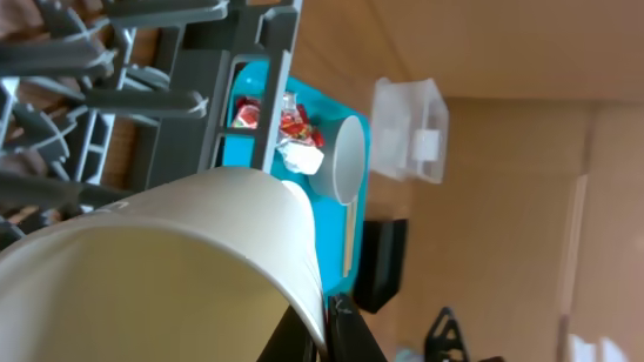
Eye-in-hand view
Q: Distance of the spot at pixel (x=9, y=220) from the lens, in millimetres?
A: 188mm
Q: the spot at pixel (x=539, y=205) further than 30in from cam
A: Yes
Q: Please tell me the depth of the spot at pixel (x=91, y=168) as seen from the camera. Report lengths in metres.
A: 0.216m
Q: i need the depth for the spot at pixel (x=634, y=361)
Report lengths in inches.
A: 37.9in
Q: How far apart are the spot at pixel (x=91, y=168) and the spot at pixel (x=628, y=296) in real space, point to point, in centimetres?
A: 122.8cm
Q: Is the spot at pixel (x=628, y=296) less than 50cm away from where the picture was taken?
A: No
